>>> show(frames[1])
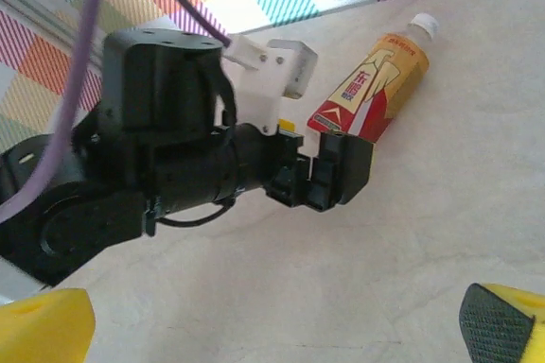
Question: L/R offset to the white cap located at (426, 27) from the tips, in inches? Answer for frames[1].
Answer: 7 in to the right

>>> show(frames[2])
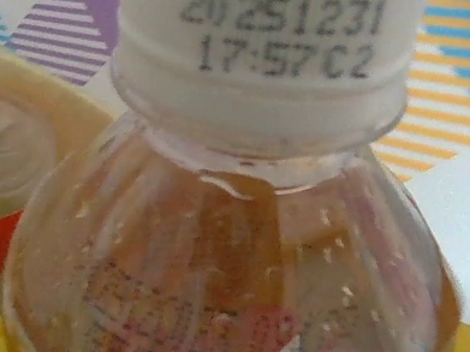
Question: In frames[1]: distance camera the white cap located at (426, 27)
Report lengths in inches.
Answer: 16 in

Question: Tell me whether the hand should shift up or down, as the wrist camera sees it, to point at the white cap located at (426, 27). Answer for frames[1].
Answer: Up

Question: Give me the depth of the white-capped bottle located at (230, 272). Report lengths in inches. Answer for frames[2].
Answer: 2 in

